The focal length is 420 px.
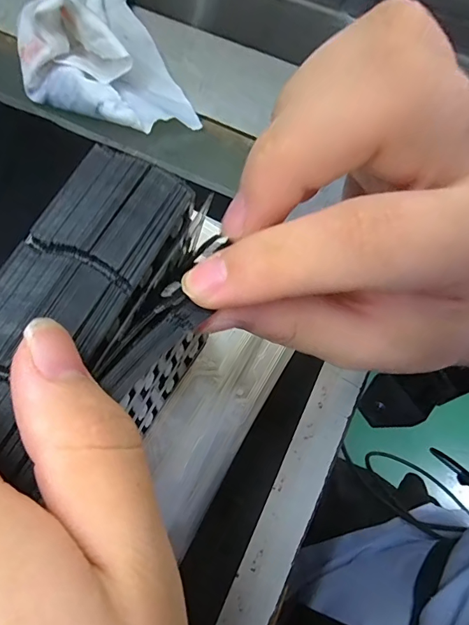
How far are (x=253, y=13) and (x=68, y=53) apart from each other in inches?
5.07

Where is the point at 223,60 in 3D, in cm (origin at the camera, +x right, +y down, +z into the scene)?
(-1.2, -18.1, 35.1)

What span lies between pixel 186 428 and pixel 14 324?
121 millimetres

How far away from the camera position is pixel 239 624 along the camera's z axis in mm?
189

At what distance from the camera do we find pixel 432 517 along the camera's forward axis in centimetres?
41.8

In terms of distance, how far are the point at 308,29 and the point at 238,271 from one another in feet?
0.932

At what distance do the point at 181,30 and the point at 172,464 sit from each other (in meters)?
0.329

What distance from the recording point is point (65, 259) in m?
0.107

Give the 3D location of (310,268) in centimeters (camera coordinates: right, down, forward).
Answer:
(1.6, -0.8, 9.8)

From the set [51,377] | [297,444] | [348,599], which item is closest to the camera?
[51,377]

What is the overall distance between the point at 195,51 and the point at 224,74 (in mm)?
30

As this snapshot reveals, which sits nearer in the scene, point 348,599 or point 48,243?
point 48,243

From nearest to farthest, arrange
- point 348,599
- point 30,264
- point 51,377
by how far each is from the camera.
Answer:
point 51,377
point 30,264
point 348,599

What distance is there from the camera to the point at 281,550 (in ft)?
0.675

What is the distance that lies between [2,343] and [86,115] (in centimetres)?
25.4

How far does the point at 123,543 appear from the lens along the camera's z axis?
6.6 cm

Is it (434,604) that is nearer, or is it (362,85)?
(362,85)

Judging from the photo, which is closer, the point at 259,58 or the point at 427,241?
the point at 427,241

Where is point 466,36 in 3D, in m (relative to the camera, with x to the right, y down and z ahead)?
(0.132, -0.152, 0.286)

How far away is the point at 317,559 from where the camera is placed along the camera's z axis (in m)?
0.362

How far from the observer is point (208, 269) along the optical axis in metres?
0.107

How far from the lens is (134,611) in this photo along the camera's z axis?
0.060 meters

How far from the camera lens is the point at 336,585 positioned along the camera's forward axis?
0.329m
